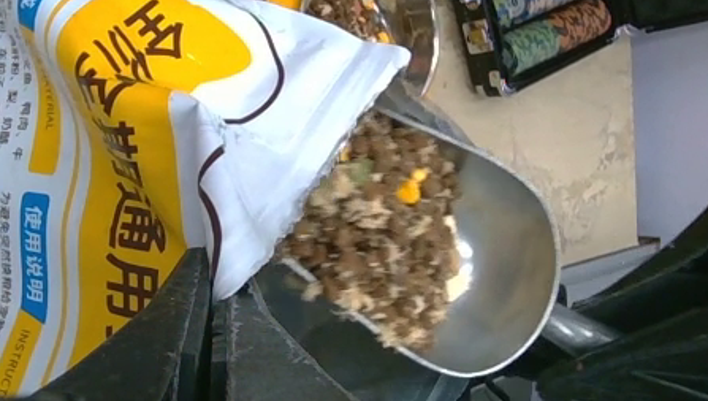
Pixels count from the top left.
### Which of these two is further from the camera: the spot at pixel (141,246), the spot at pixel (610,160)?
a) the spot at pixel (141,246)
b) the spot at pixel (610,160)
b) the spot at pixel (610,160)

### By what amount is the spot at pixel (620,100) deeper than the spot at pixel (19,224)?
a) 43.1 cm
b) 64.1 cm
b) 64.1 cm

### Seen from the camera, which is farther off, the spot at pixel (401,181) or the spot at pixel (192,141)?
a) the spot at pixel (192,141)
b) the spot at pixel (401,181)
b) the spot at pixel (401,181)

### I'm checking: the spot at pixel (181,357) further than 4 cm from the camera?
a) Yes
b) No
a) Yes

